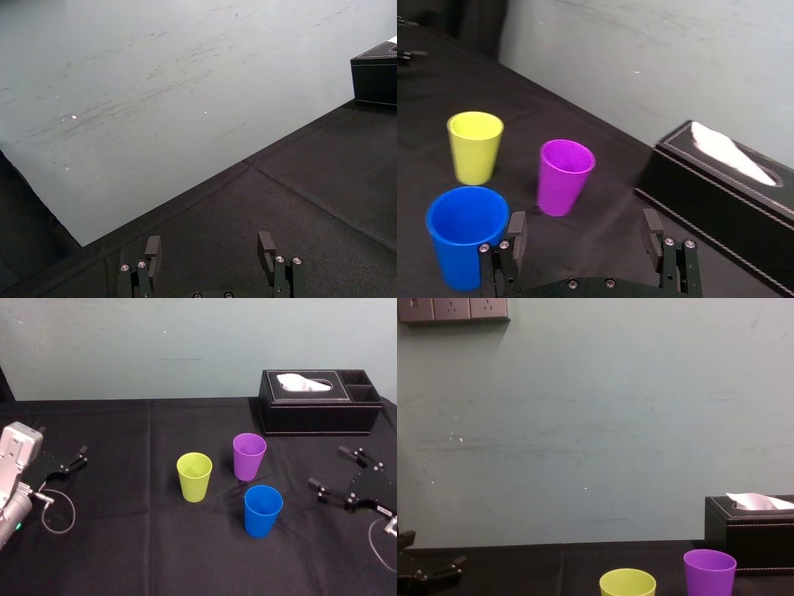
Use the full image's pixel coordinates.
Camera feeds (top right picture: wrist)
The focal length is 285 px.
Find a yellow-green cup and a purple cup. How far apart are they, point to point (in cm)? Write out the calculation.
Yellow-green cup: at (475, 146), depth: about 33.1 cm
Purple cup: at (566, 177), depth: about 31.3 cm
Gap across the image: about 11.1 cm
Depth gap = 33.1 - 31.3 = 1.8 cm
Straight-line distance = sqrt(gap across the image^2 + depth gap^2) = sqrt(11.1^2 + 1.8^2) = 11.2 cm
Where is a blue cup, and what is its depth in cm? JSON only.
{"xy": [467, 234], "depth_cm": 29.0}
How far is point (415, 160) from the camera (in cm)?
39.3
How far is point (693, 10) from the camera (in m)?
0.668
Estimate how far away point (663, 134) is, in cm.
80.8
